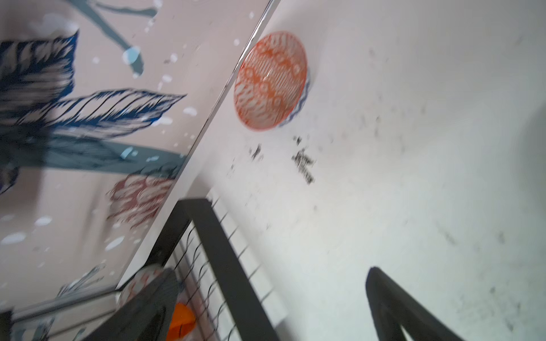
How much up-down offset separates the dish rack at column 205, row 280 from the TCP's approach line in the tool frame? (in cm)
Down 24.6 cm

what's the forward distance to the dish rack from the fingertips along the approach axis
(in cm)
17.0 cm

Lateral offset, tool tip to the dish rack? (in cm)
Left 12.0 cm

